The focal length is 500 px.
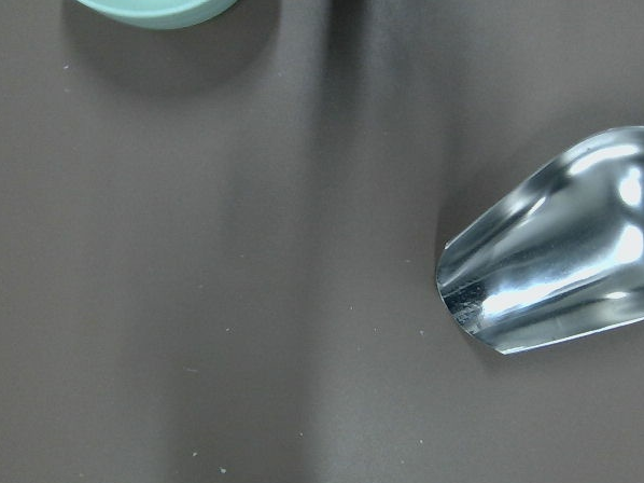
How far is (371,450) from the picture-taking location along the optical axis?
29.6 cm

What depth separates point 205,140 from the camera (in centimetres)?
30.4

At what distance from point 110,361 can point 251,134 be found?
16.3 centimetres

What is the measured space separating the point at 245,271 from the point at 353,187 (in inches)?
3.27

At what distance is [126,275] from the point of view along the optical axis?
0.304 m

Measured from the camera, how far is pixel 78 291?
0.999 ft

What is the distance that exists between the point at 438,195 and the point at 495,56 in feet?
0.297

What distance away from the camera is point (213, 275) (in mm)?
302

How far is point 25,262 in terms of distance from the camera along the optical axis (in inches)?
12.05

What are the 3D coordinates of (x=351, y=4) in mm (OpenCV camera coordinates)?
(18, -144, 303)

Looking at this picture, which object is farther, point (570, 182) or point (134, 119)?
point (134, 119)

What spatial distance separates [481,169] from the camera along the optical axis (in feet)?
0.975

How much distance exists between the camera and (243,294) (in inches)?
11.84

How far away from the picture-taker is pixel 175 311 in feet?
0.991

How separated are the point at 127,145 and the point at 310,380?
0.181 m

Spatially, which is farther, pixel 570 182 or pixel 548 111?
pixel 548 111

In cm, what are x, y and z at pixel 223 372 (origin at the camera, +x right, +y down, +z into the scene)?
(-5.9, 7.9, 30.0)

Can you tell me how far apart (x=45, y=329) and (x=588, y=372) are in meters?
0.326

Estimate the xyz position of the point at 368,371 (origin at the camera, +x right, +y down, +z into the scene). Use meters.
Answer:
(0.028, 0.077, 0.297)

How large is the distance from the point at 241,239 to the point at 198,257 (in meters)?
0.028
